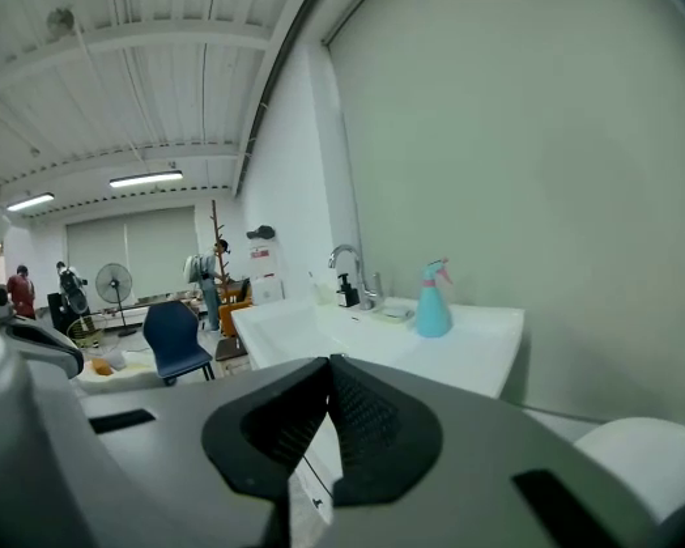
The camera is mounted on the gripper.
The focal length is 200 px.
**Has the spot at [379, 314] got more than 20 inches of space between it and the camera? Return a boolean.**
True

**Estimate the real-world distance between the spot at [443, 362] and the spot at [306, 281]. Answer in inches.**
41.7 inches.

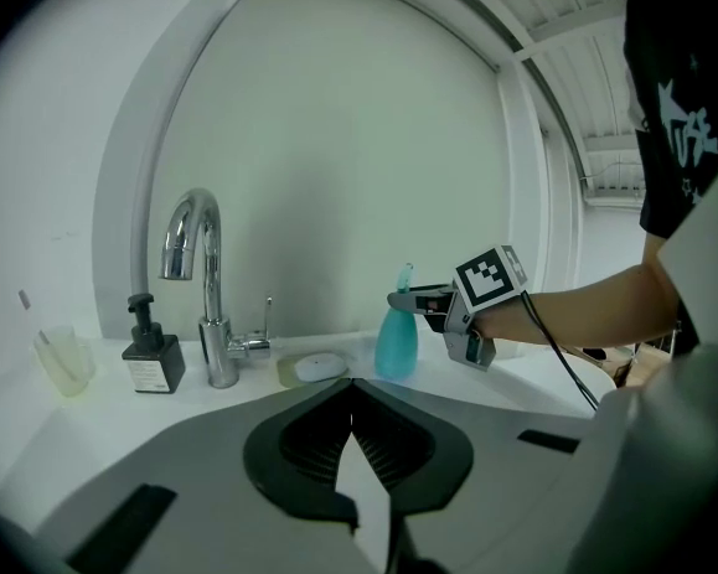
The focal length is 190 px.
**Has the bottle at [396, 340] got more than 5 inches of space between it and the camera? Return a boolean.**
True

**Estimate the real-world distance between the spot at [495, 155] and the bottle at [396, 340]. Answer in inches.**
40.6 inches.

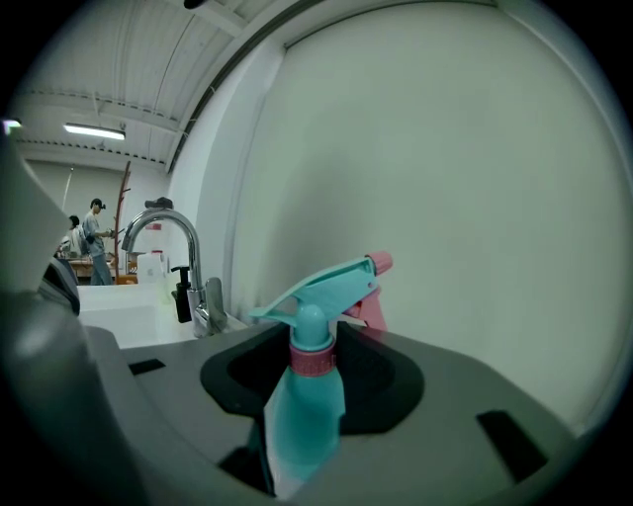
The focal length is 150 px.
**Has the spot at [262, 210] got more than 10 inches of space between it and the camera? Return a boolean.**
True

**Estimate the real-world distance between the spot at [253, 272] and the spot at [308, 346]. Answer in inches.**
16.8 inches.

